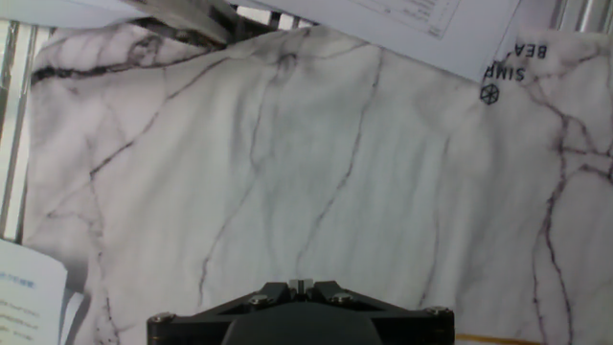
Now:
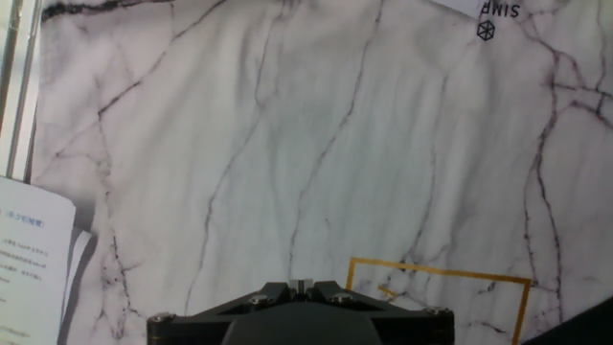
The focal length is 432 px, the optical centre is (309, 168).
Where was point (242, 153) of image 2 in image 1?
[237, 216]
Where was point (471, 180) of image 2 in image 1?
[475, 246]
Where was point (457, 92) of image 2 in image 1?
[460, 155]
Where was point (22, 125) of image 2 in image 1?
[13, 184]
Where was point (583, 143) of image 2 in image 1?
[593, 208]
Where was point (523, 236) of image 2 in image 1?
[532, 300]
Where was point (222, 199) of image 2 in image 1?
[217, 262]
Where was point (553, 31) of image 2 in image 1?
[560, 93]
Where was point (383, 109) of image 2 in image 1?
[383, 172]
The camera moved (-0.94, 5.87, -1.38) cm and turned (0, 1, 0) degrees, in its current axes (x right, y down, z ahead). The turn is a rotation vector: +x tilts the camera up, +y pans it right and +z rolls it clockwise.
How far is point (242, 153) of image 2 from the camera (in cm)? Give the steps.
In image 1: (237, 216)
Lens distortion: small
Without the rotation = (237, 216) rotated by (0, -1, 0) degrees = (229, 216)
Disparity in y = 216 - 153 = 63 px
Pixels from centre = 216 - 168 = 48 px
Depth = (focal length · move down - pixels from centre · move ahead) / disparity = (432 · 5.87 - 48 · (-1.38)) / 63 = (2535.84 - (-66.24)) / 63 = 2602.08 / 63 = 41.3 cm
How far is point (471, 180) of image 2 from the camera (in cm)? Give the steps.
In image 1: (475, 246)
Lens distortion: small
Without the rotation = (475, 246) rotated by (0, -1, 0) degrees = (466, 245)
Disparity in y = 245 - 180 = 65 px
Pixels from centre = 245 - 168 = 77 px
Depth = (focal length · move down - pixels from centre · move ahead) / disparity = (432 · 5.87 - 77 · (-1.38)) / 65 = (2535.84 - (-106.26)) / 65 = 2642.1 / 65 = 40.6 cm
